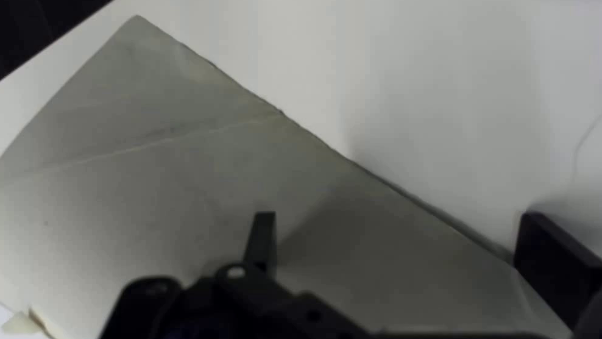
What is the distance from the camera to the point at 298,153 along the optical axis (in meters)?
0.18

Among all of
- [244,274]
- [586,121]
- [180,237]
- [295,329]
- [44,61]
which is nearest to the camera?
[295,329]

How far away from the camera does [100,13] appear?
0.21 meters

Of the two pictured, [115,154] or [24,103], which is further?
[24,103]

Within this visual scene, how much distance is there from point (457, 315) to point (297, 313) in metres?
0.08

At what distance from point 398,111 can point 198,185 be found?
0.262 feet

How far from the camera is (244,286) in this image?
0.361ft

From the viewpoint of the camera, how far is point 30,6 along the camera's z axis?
1.50 metres

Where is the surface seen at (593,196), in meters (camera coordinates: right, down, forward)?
(0.094, 0.009, 0.142)

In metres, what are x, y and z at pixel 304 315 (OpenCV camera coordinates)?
(0.001, 0.030, 0.092)

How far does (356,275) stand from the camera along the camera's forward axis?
153mm

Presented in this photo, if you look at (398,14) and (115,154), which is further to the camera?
(115,154)

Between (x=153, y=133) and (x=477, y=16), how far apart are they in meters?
0.13

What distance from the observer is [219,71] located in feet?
0.64

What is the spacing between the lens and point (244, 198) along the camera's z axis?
16.9cm

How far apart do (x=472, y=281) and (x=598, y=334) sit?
6.9 centimetres

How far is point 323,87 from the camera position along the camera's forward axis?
17.4cm

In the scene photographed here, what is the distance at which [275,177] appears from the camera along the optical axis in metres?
0.17

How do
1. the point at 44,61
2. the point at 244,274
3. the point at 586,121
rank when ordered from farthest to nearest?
the point at 44,61, the point at 586,121, the point at 244,274

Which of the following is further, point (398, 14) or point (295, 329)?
point (398, 14)

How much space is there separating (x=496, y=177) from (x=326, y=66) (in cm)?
7.3

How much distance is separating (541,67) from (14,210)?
0.19 metres

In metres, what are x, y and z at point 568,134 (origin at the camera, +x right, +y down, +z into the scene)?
(0.084, -0.011, 0.140)
